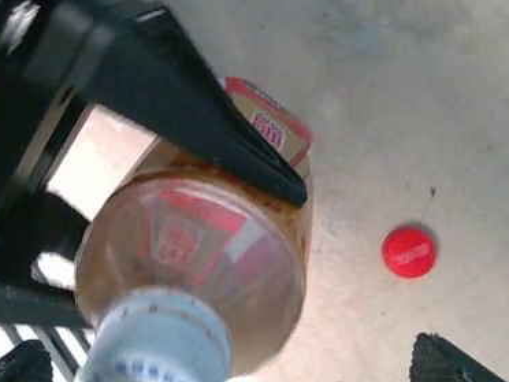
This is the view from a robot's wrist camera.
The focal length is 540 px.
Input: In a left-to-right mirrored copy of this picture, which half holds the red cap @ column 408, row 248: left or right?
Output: left
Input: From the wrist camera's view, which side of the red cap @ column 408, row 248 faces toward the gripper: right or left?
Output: left
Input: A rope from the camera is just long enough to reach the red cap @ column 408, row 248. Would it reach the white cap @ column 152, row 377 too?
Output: yes
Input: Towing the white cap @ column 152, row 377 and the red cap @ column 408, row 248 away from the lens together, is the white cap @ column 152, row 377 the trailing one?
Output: yes
